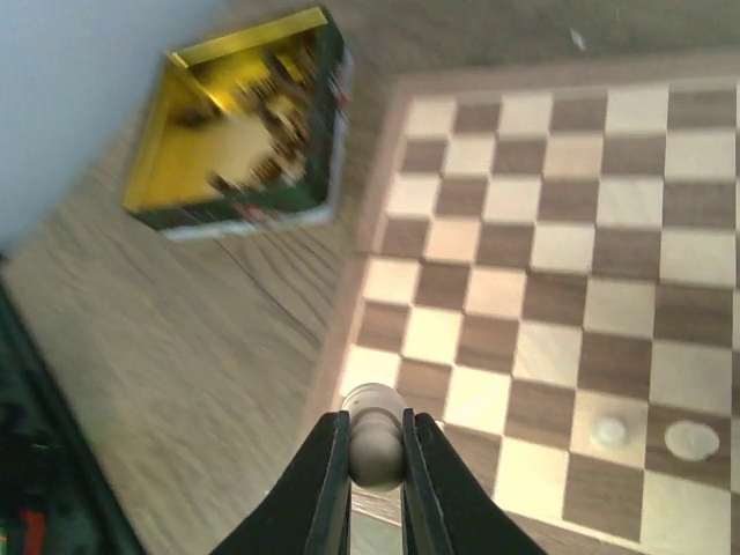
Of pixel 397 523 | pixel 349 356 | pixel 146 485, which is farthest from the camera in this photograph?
pixel 146 485

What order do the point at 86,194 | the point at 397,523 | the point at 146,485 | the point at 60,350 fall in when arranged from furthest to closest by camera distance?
1. the point at 86,194
2. the point at 60,350
3. the point at 146,485
4. the point at 397,523

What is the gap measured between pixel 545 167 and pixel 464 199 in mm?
50

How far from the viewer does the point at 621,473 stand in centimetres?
20.0

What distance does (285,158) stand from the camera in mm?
370

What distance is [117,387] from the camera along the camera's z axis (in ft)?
1.191

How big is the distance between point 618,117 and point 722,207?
2.99 inches

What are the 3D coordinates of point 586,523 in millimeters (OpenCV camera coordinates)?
(97, 109, 199)

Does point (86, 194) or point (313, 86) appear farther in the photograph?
point (86, 194)

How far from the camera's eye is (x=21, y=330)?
0.435 metres

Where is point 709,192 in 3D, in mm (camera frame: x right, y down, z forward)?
(174, -43, 227)

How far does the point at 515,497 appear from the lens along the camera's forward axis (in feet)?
0.697

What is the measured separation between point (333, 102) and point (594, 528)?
1.035 feet

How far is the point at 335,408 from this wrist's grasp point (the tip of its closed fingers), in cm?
17.2

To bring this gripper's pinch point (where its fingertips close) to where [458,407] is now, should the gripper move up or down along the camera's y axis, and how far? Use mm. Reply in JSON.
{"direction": "down", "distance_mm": 34}

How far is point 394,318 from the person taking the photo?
0.874ft

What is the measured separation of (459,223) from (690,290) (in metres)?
0.122

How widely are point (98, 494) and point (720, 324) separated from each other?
405 mm

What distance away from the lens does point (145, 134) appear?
38.7 cm

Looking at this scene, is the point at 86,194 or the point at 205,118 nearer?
the point at 205,118

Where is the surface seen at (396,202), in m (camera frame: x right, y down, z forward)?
(0.018, -0.049, 0.295)

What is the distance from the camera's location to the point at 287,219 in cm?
34.1

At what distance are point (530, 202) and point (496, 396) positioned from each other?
4.39 inches

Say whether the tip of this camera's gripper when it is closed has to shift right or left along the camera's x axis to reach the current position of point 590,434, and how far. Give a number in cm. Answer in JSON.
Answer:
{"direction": "right", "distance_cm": 10.3}

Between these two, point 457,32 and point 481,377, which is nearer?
point 481,377

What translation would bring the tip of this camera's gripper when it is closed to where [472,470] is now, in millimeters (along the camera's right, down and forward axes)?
(51, 62, 129)

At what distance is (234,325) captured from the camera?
341 millimetres
